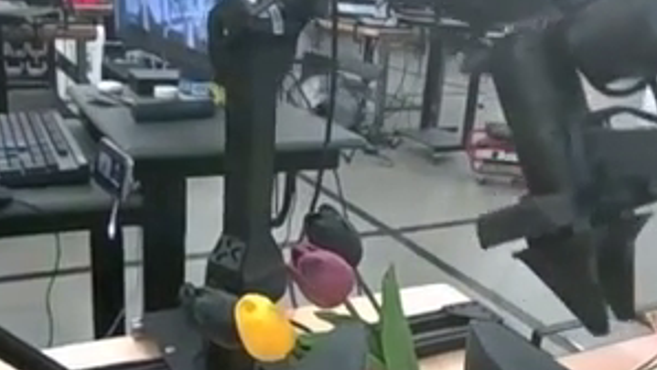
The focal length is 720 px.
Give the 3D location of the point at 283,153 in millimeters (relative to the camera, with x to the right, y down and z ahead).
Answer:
(-82, -57, 1316)

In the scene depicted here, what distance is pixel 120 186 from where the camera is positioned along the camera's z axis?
3.854ft

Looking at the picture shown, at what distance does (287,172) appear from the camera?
1336 mm

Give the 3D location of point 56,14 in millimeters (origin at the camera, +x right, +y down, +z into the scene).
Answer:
(-1330, -831, 3577)

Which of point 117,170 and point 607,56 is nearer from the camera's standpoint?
point 607,56

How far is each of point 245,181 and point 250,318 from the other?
0.132m

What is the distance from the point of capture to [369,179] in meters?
4.582

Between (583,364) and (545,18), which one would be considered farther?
(583,364)

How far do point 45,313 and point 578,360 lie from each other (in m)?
2.343

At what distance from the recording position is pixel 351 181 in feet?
14.771

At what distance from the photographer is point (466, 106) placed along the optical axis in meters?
5.165

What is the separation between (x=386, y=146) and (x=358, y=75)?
1.806ft

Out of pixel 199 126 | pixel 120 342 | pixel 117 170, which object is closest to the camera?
pixel 120 342

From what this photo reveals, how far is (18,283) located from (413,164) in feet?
9.503

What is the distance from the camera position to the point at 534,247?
46.5cm

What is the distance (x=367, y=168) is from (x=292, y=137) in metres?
3.466

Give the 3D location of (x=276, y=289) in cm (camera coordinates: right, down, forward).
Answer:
(-5.3, 10.8, 73.1)

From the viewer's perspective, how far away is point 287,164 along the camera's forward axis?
1.327m

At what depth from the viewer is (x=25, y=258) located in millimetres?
3020

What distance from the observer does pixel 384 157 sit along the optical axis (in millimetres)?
5118

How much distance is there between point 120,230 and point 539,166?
85.2 centimetres

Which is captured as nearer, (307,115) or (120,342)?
(120,342)

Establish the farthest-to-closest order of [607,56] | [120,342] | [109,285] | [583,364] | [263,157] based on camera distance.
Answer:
[109,285] → [120,342] → [263,157] → [583,364] → [607,56]
